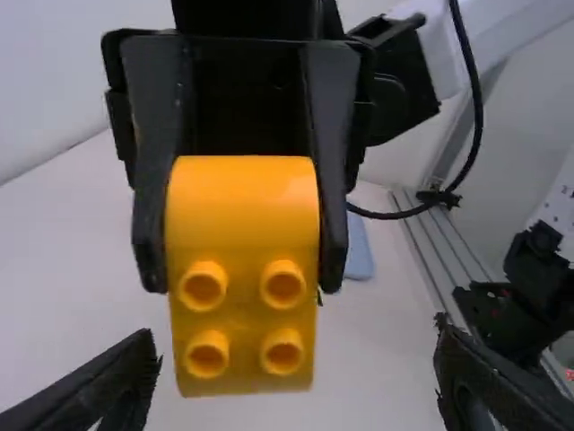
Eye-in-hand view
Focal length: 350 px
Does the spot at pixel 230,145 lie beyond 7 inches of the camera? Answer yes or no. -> No.
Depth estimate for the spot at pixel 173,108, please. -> 3.5 inches.
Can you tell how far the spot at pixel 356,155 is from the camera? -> 6.1 inches.
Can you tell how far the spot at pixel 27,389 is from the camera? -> 11.4 inches.
